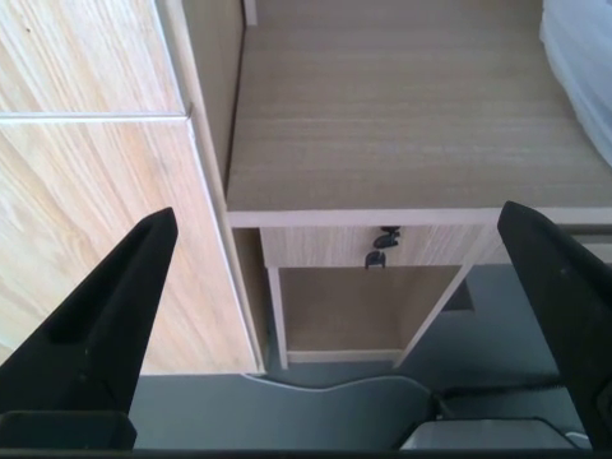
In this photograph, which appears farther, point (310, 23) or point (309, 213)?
point (310, 23)

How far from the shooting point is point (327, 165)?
0.450 meters

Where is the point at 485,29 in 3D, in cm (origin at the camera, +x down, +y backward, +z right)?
(-28.5, -60.9, 25.6)

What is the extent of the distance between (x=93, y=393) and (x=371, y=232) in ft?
1.315

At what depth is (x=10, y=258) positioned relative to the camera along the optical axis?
1.655ft

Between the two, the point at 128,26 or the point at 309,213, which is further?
the point at 309,213

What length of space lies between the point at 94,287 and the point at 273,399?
98.3 centimetres

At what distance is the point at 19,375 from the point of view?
0.236ft

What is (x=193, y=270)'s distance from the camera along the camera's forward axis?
537 millimetres

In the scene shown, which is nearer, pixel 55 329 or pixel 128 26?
pixel 55 329

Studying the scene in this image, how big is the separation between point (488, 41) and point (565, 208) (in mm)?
290

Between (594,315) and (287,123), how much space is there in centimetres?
42.8

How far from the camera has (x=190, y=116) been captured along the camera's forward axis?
328 millimetres

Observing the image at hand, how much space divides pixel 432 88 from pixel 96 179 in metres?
0.402

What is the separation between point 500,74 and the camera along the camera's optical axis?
1.806 ft

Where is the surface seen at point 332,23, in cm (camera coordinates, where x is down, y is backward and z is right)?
(-29.4, -60.5, 3.7)

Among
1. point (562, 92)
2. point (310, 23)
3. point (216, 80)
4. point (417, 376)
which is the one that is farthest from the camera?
point (417, 376)

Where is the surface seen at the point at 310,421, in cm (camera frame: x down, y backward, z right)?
(44.8, -96.8, 1.0)

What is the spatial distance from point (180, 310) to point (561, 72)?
60.5 cm

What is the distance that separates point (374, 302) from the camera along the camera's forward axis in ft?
3.288

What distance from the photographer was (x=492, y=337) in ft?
3.585

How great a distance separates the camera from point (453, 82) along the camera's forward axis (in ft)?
1.763

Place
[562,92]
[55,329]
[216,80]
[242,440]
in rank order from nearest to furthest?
[55,329]
[216,80]
[562,92]
[242,440]
